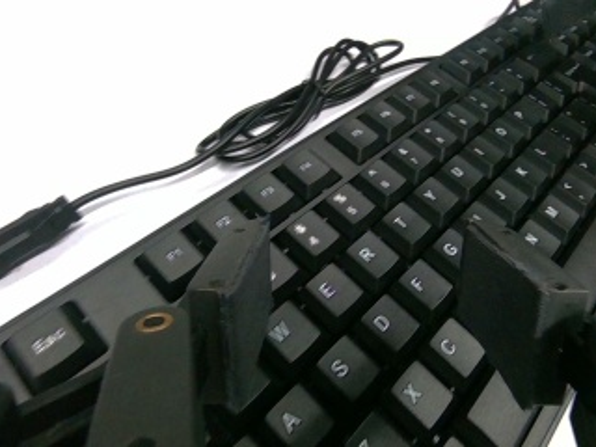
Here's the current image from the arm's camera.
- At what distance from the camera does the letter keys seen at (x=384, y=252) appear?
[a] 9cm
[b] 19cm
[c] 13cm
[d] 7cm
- c
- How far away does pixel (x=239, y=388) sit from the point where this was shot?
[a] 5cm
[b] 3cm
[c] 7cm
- c
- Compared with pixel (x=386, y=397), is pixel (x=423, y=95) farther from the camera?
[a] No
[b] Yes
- b
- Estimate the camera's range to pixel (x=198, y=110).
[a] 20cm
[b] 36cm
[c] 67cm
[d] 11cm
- a
